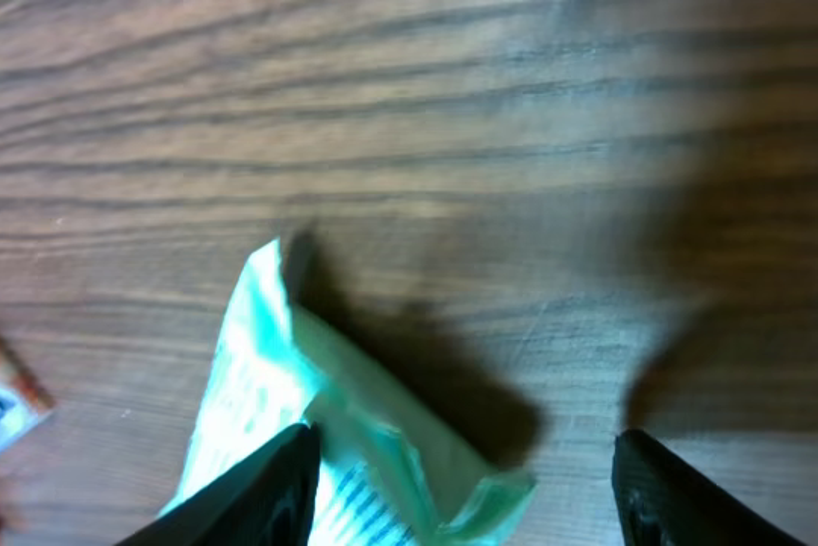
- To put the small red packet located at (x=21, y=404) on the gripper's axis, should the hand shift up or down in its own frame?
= down
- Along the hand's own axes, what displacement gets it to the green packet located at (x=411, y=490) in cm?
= 1.2 to the left, 1.0 down, 0.0 back
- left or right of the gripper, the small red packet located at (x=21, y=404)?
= left
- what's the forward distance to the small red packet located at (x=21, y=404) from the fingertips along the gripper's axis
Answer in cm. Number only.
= 6.6
